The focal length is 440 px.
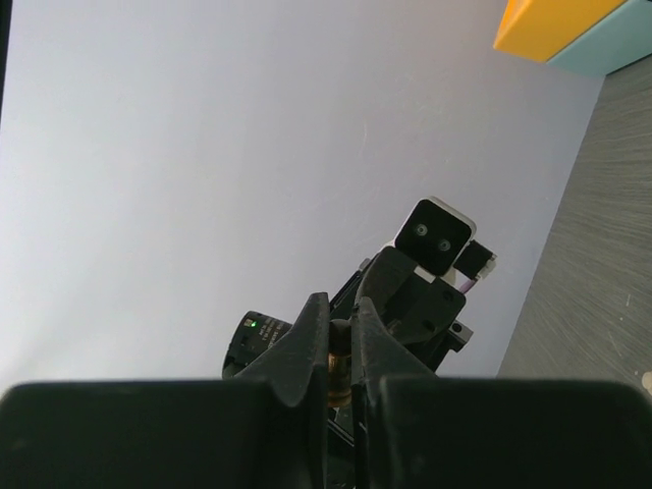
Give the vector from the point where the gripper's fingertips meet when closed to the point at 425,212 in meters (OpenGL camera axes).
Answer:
(0.060, 0.041, -0.136)

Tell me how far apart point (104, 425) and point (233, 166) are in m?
0.72

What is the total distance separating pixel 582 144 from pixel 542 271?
0.18 meters

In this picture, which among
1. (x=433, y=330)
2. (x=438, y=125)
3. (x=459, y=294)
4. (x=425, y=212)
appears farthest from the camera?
(x=438, y=125)

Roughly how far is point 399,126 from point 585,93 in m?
0.27

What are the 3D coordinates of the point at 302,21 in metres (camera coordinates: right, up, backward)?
(-0.035, 0.339, -0.675)

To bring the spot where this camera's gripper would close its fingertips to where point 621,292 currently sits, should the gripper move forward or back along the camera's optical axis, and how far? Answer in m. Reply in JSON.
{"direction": "forward", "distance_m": 0.232}

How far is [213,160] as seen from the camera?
0.73m

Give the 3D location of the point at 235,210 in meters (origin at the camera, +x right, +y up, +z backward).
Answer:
(-0.148, 0.056, -0.741)

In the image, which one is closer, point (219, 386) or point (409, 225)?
point (219, 386)

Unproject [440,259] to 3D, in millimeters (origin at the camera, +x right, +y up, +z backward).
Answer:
(75, -10, -285)

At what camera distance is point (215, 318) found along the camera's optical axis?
0.77 metres

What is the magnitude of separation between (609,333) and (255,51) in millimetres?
614

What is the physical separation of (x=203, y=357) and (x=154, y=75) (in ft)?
1.58

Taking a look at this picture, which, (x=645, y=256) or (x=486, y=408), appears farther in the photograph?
(x=645, y=256)

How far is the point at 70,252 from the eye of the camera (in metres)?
0.81

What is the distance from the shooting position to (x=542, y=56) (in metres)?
0.55

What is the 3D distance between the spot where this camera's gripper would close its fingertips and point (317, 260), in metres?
0.58

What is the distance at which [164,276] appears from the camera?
781mm

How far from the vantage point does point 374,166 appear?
0.69 meters

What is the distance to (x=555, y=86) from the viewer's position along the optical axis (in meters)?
0.62

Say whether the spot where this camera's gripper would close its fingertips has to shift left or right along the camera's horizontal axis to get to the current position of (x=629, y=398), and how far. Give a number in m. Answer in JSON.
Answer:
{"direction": "right", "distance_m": 0.018}

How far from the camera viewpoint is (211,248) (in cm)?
75.7

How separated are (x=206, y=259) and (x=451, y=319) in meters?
0.59

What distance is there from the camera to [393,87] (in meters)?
0.67

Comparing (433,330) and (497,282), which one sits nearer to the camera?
(433,330)

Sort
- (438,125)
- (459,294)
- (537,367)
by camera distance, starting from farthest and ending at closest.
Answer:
1. (438,125)
2. (537,367)
3. (459,294)
